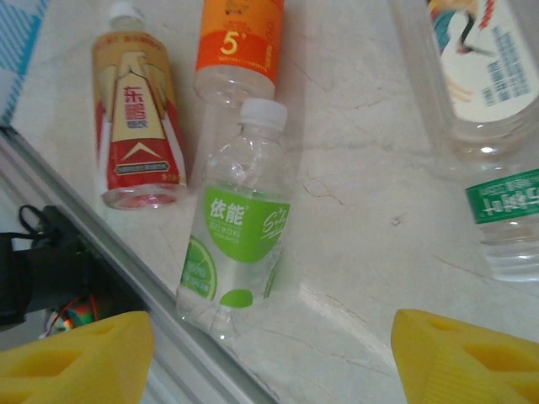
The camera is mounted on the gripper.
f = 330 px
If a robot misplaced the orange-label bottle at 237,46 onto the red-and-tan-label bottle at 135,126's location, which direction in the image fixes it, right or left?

right

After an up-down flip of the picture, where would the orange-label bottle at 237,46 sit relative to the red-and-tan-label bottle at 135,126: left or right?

right

